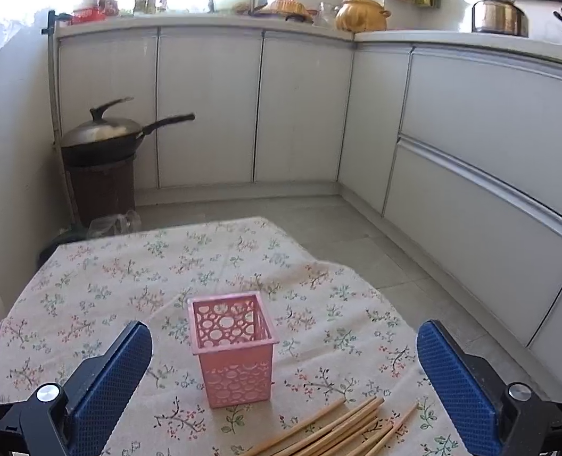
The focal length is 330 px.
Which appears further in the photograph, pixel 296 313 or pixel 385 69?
pixel 385 69

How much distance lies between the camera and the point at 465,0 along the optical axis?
114.3cm

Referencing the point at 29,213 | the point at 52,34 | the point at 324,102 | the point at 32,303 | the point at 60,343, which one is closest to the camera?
the point at 60,343

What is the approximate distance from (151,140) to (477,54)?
1157 mm

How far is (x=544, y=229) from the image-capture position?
1.860 feet

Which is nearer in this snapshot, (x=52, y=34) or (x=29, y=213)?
(x=52, y=34)

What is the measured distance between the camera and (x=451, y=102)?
81.2 cm

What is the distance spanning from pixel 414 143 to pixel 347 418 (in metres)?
0.92

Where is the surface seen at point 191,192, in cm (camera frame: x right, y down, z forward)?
(-38.1, -15.3, 135.8)

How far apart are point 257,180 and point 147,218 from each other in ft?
1.64

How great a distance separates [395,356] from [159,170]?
1.15m

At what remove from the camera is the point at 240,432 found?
288mm

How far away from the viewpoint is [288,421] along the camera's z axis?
1.002 feet

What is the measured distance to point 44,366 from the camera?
0.31 m

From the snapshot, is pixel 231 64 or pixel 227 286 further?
pixel 231 64

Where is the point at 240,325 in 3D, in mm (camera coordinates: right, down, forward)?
(-44, 107, 347)

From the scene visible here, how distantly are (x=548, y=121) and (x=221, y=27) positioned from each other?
1112 mm

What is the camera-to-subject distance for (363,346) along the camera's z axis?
40.6 cm

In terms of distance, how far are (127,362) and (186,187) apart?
1.31 m

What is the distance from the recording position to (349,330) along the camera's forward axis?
434 millimetres

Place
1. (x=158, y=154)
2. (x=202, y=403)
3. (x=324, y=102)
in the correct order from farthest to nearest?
1. (x=324, y=102)
2. (x=158, y=154)
3. (x=202, y=403)

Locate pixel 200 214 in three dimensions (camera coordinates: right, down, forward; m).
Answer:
(-0.328, -0.056, 1.308)

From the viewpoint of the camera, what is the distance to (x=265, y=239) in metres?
0.63
